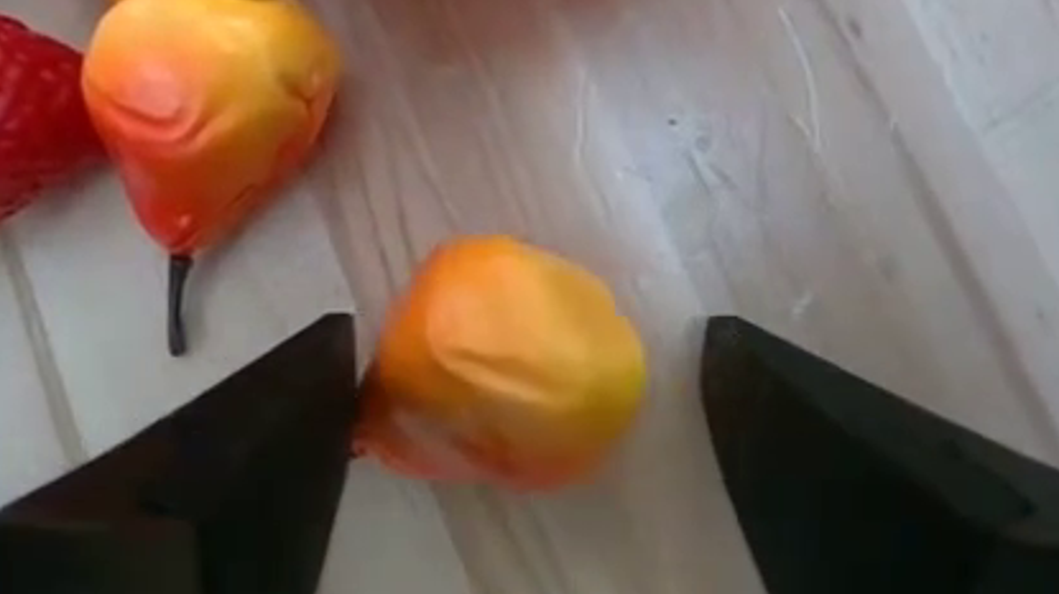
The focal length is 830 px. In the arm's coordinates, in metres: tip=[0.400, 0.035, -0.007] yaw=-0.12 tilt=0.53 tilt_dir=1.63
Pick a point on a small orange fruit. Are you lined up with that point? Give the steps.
Small orange fruit: at (503, 365)
Going straight down, the gripper lands at: (534, 348)
Error right in the picture ~ -0.003 m
Error up in the picture ~ -0.002 m
Picture right, in the arm's axes = (cos(yaw), sin(yaw)) = (cos(-0.12), sin(-0.12)) = (0.993, -0.120)
Picture up, in the arm's axes = (-sin(yaw), cos(yaw)) = (0.120, 0.993)
Move = error right * picture right + error up * picture up = -0.003 * (0.993, -0.120) + (-0.002) * (0.120, 0.993) = (-0.003, -0.002) m
Target = tip + move = (0.400, 0.035) + (-0.003, -0.002) = (0.397, 0.033) m
Distance to move = sqrt((-0.003)**2 + (-0.002)**2) = 0.004 m
Lined up (within 0.02 m)? 0.004 < 0.02, so yes
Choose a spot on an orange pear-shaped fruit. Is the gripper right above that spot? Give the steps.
Orange pear-shaped fruit: at (210, 103)
Going straight down, the gripper lands at: (534, 348)
Error right in the picture ~ -0.037 m
Error up in the picture ~ 0.028 m
Picture right, in the arm's axes = (cos(yaw), sin(yaw)) = (cos(-0.12), sin(-0.12)) = (0.993, -0.120)
Picture up, in the arm's axes = (-sin(yaw), cos(yaw)) = (0.120, 0.993)
Move = error right * picture right + error up * picture up = -0.037 * (0.993, -0.120) + 0.028 * (0.120, 0.993) = (-0.033, 0.032) m
Target = tip + move = (0.400, 0.035) + (-0.033, 0.032) = (0.367, 0.067) m
Distance to move = sqrt((-0.033)**2 + 0.032**2) = 0.046 m
Lined up (within 0.02 m)? 0.046 >= 0.02, so no
